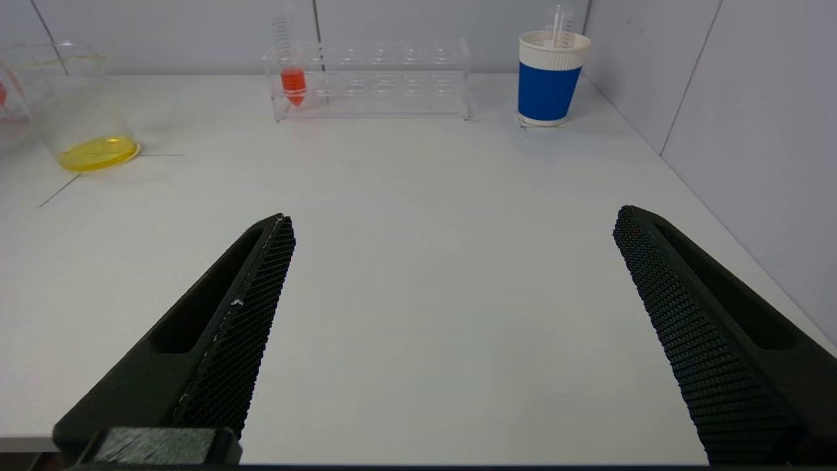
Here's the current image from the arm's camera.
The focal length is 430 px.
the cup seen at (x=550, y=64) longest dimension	88 mm
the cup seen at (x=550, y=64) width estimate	63 mm
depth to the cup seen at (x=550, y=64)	449 mm
